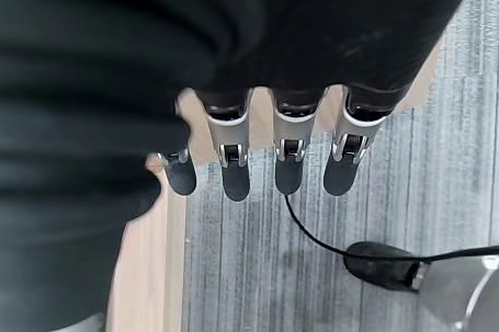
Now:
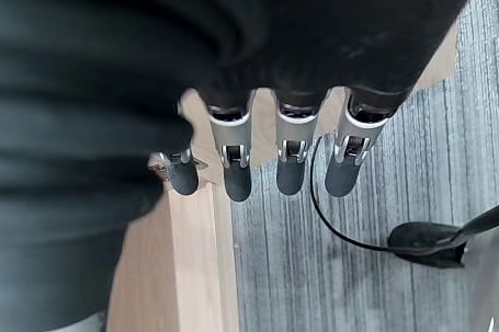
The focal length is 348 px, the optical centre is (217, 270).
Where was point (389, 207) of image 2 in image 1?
[348, 224]
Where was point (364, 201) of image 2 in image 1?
[325, 214]
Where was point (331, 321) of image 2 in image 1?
[279, 331]
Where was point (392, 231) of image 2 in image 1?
[348, 248]
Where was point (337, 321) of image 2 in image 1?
[284, 331]
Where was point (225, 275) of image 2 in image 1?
[174, 271]
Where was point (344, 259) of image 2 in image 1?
[299, 269]
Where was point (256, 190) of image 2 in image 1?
[218, 186]
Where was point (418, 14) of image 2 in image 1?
on the gripper
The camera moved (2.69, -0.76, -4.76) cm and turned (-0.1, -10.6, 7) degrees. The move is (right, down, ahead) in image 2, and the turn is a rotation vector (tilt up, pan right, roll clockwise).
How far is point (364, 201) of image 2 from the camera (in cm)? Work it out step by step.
Same point in image 1: (325, 214)
Lens distortion: small
With the camera's turn undone = (325, 214) rotated by (0.1, 10.6, -7) degrees = (392, 191)
Shift in x = 392 - 364 = 28 px
Pixels from centre = 392 - 217 = 175 px
Depth = (focal length × move right - pixels from centre × move ahead) / shift = (348 × 2.69 - 175 × (-4.76)) / 28 = (936.12 - (-833)) / 28 = 1769.12 / 28 = 63.2 cm
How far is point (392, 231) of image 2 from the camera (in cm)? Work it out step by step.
Same point in image 1: (348, 248)
Lens distortion: small
With the camera's turn undone = (348, 248) rotated by (0.1, 10.6, -7) degrees = (424, 224)
Shift in x = 424 - 392 = 32 px
Pixels from centre = 424 - 217 = 207 px
Depth = (focal length × move right - pixels from centre × move ahead) / shift = (348 × 2.69 - 207 × (-4.76)) / 32 = (936.12 - (-985.32)) / 32 = 1921.44 / 32 = 60.0 cm
